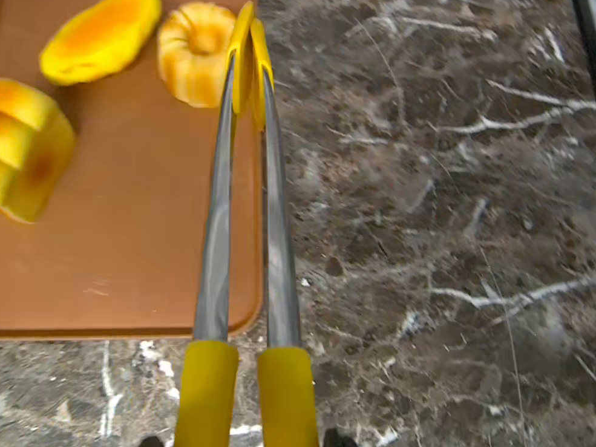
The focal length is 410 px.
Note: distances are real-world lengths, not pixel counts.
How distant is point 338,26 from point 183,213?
0.256 m

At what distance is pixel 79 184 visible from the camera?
13.77 inches

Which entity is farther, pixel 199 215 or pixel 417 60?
pixel 417 60

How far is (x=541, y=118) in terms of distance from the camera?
1.512 feet

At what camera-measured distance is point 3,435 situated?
0.294 metres

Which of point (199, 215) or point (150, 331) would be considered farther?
point (199, 215)

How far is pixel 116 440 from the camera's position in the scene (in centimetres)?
31.0

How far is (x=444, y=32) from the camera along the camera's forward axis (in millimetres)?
471

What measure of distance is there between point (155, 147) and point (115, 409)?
217mm

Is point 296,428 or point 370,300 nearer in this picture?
point 296,428

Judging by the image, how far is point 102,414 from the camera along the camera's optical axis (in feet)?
1.024

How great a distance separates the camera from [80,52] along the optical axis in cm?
34.0

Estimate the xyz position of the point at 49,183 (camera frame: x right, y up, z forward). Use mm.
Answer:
(-222, 33, 334)

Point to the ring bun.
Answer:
(194,53)

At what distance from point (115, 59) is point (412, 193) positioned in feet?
0.998

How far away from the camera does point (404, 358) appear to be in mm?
370

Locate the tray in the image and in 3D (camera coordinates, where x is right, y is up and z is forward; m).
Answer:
[107, 274], at (-0.167, -0.042, 0.335)

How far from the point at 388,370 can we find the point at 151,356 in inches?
7.98

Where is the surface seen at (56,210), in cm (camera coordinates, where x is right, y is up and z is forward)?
(-21.9, 1.0, 34.0)
